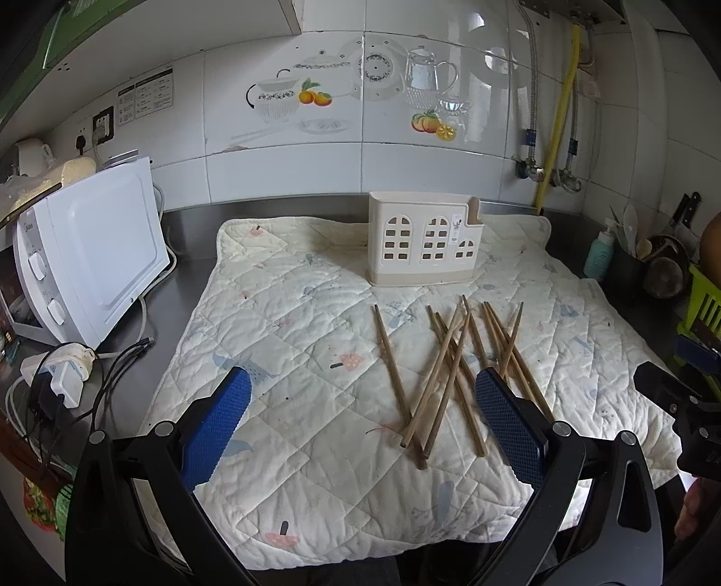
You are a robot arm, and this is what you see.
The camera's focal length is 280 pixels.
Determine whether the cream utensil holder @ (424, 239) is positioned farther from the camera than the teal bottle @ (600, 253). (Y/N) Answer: N
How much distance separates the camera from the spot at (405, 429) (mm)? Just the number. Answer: 236
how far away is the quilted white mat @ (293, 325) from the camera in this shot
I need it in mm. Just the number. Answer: 360
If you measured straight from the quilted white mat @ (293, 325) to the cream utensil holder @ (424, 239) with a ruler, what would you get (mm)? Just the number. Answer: 232
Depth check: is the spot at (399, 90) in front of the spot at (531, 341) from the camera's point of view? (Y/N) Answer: N
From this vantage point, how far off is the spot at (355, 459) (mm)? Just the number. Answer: 208
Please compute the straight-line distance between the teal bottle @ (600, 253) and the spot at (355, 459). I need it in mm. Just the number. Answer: 685
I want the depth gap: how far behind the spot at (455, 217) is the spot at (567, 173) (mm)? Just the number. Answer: 106
